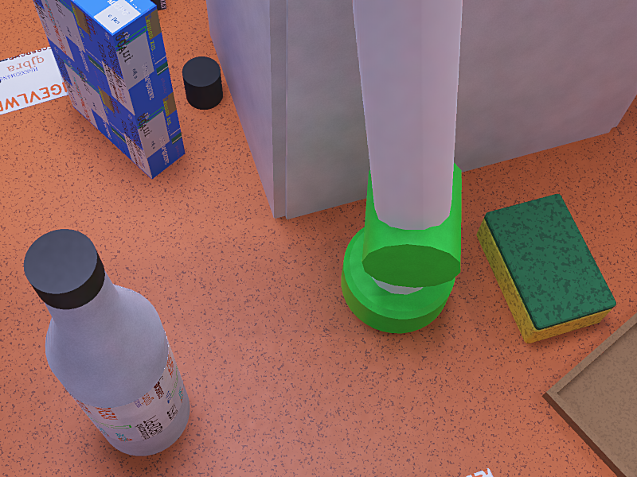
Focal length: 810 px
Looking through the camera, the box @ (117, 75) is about 52 centimeters away.
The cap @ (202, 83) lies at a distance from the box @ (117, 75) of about 12 centimeters.
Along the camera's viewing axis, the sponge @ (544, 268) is 57 centimeters out.
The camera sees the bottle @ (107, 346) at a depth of 39 centimeters.
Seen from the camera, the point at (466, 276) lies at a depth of 60 centimeters.
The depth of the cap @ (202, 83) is 63 centimeters.
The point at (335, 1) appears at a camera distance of 42 centimeters.
